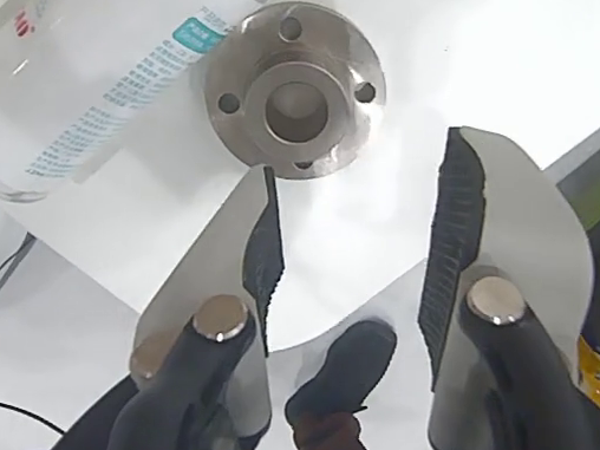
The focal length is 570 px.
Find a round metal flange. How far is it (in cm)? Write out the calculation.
Position in the image: (294, 90)
Opposite edges: (232, 151), (361, 34)
Size in the image = √((361 - 232)² + (151 - 34)²) = 174 px
Physical size ≈ 5.5 cm
Distance = focal length · physical size / size in the image = 570 · 5.5 / 174 = 18.0 cm
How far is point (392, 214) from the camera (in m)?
0.206
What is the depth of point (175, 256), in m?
0.207
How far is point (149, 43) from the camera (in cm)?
13.7
